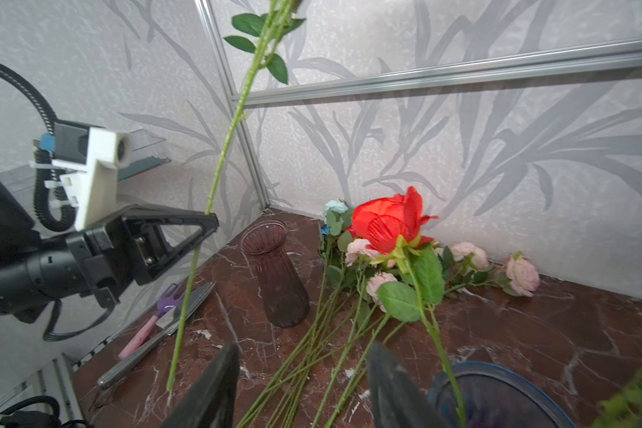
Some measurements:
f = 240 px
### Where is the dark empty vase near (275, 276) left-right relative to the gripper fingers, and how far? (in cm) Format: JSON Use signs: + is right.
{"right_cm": -4.5}

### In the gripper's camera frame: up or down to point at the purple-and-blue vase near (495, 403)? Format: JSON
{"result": "down"}

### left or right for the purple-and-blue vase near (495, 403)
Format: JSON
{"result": "right"}

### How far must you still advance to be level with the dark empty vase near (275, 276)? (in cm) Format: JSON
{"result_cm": 31.2}

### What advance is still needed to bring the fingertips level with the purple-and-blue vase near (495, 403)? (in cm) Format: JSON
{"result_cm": 5.6}

